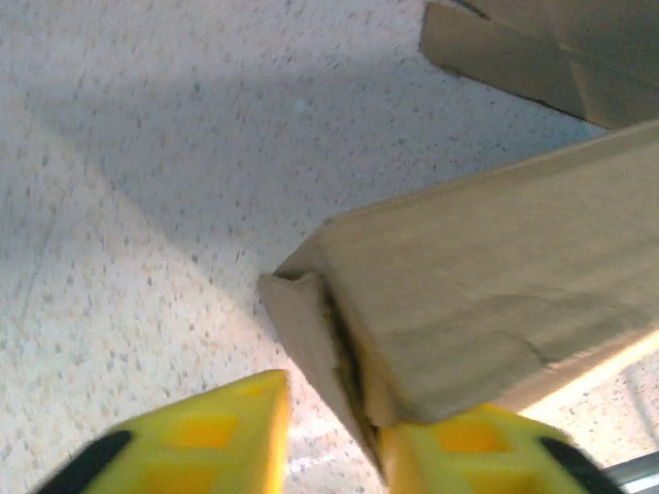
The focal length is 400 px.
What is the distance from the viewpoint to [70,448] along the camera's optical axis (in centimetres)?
21.3

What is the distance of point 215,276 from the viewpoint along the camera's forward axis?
0.24 metres

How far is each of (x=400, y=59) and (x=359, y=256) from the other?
0.24 metres

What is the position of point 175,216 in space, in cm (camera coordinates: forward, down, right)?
(23.5, -1.8, -9.1)

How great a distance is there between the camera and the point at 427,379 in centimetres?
7.1

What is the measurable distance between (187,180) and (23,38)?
117 mm

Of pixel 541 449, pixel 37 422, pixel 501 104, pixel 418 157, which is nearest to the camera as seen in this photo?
pixel 541 449

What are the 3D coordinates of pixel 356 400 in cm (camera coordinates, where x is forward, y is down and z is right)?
(8.9, 3.4, 0.6)

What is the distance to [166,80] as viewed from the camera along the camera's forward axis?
239mm

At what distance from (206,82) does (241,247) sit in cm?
10.4

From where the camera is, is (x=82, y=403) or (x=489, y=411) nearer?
(x=489, y=411)

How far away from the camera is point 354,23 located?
0.893ft

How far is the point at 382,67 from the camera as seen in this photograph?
27.5cm

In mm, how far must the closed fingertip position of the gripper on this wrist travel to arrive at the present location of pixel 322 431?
174

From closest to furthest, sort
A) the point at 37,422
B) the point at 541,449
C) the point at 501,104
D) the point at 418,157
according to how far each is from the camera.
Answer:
the point at 541,449, the point at 37,422, the point at 418,157, the point at 501,104

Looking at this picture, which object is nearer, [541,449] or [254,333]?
[541,449]

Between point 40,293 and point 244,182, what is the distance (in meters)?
0.13

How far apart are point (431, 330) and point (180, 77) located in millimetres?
231

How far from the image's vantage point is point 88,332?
0.720 feet

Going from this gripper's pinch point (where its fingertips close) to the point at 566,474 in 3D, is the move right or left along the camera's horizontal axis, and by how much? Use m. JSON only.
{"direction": "right", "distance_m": 0.031}

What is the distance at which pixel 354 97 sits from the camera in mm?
268

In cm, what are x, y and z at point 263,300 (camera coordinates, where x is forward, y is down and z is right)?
(23.9, 3.2, -4.0)

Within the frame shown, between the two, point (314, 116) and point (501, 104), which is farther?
point (501, 104)

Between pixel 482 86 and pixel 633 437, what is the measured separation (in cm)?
29.0

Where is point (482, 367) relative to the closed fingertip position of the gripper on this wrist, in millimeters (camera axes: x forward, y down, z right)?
(-20, -12, 27)

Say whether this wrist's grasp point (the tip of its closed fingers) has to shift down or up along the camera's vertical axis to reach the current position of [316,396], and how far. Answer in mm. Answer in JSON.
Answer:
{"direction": "down", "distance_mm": 58}

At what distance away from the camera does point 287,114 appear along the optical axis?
0.26m
